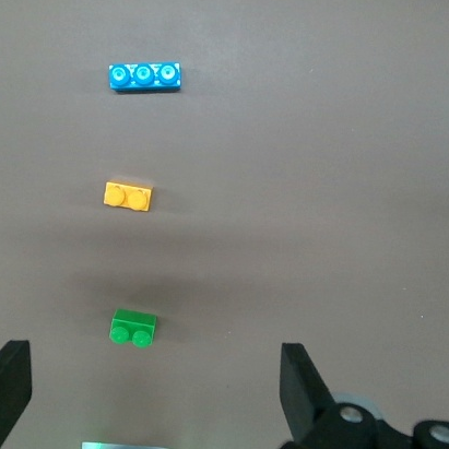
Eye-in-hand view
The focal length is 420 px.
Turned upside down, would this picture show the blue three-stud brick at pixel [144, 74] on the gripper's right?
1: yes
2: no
1
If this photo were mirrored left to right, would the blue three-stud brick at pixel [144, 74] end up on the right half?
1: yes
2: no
1
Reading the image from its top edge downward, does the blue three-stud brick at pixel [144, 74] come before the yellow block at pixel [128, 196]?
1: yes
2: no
1
